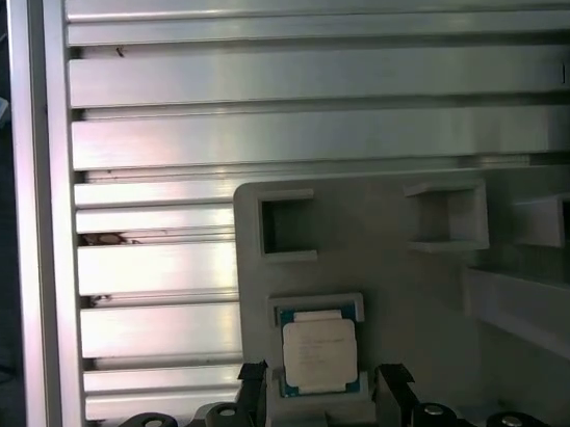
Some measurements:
Along the viewing direction, how far away is the ribbed silver aluminium table at (309, 82)? It's roughly 26.5 cm from the lens.
The pale grey plastic fixture plate at (408, 303): less than 61 cm from camera? Answer yes or no. yes
Please report the distance between the lens and the point at (11, 7). Its depth is about 26.6 cm.
What distance separates the point at (539, 361) from the camera? I'd estimate 25.4 cm.
